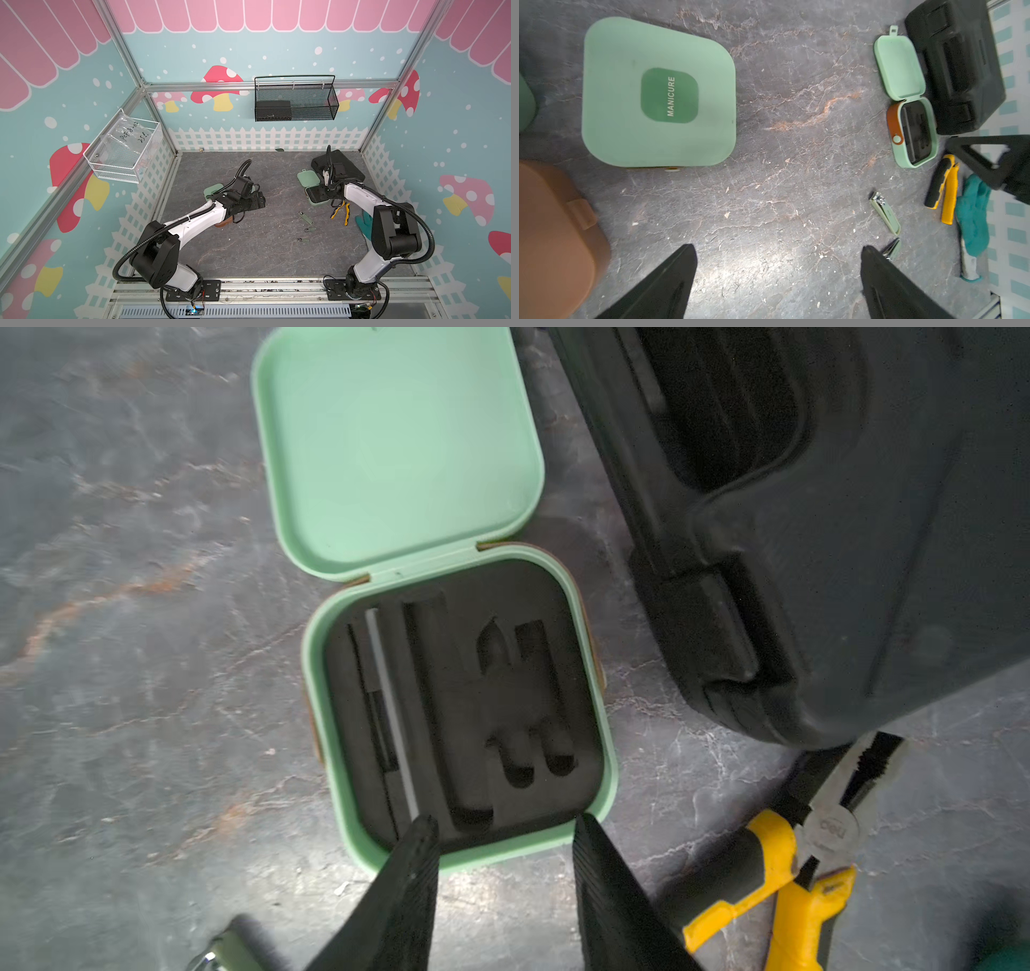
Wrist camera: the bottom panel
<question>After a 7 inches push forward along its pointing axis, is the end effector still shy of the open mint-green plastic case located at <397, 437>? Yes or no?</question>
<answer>No</answer>
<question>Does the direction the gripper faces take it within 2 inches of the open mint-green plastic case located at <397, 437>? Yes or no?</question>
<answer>No</answer>
